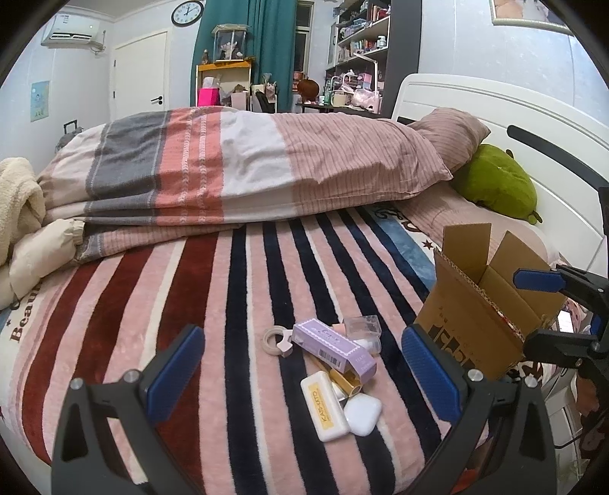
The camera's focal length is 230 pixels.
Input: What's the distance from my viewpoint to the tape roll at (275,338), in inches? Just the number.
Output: 12.3
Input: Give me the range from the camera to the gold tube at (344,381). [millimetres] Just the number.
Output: 243
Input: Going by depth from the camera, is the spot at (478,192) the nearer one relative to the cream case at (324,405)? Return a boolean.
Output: False
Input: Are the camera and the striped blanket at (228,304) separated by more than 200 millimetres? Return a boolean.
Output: True
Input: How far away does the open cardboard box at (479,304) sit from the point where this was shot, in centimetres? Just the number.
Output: 17.4
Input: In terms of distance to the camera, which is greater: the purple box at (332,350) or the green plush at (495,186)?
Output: green plush
